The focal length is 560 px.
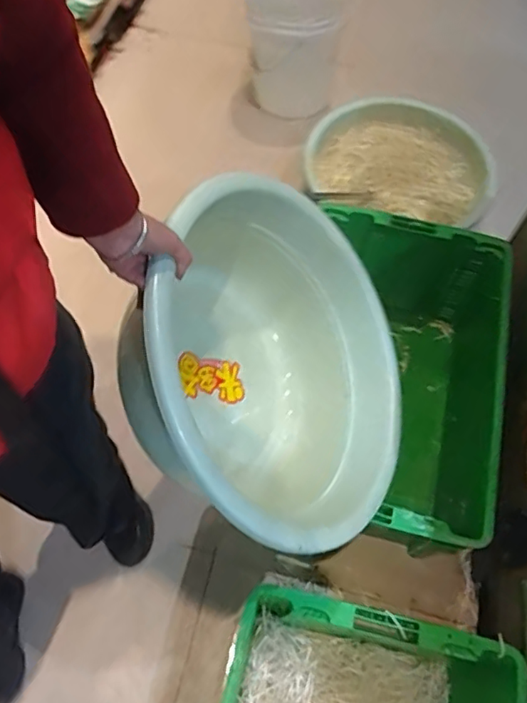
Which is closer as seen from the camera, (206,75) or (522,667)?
(522,667)

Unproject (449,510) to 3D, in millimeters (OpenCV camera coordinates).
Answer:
(388, 330, 1172)

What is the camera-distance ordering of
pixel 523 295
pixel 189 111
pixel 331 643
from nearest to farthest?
pixel 331 643, pixel 523 295, pixel 189 111

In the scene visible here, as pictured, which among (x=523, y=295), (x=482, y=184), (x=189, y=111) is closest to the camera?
(x=523, y=295)

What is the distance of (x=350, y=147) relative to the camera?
1589 mm

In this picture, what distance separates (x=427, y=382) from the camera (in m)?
1.398

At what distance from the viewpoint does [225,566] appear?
119.9cm

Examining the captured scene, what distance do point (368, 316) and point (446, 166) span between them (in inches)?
33.22

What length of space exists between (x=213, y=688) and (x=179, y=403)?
80.1 centimetres

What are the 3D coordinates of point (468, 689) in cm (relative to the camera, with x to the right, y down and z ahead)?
(38.8, 63.9, 106.4)

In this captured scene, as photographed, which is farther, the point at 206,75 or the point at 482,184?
the point at 206,75

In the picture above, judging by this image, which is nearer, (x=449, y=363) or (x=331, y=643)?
(x=331, y=643)

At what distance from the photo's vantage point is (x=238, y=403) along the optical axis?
2.994 ft

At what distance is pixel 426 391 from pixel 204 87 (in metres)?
1.338

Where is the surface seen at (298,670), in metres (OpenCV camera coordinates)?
(0.065, 0.597, 1.055)

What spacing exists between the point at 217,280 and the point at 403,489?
2.268ft

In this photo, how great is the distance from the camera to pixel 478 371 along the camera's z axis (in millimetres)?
1293

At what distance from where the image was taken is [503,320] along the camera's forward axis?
1.240 m

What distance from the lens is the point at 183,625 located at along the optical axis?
1.140 meters

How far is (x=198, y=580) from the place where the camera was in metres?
1.184

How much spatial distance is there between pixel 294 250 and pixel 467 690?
885mm

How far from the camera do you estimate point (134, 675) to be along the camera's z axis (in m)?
1.091

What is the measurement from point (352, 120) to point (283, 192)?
91.1cm
